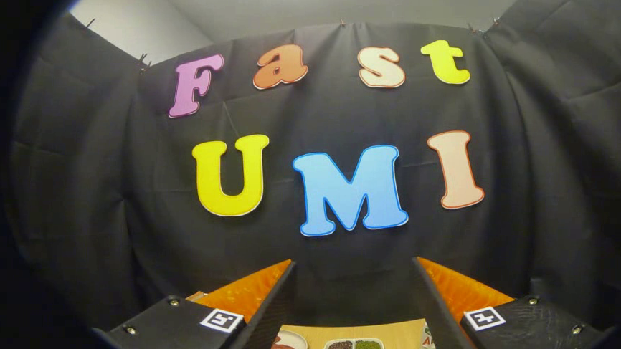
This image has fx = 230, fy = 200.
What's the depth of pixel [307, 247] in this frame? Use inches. Roughly 26 in
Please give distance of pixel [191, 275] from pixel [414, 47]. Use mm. Roughly 1284 mm
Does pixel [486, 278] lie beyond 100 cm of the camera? No
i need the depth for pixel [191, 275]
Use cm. Roughly 71 cm
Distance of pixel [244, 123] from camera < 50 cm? No
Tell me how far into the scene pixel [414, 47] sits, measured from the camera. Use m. Roughly 0.71 m
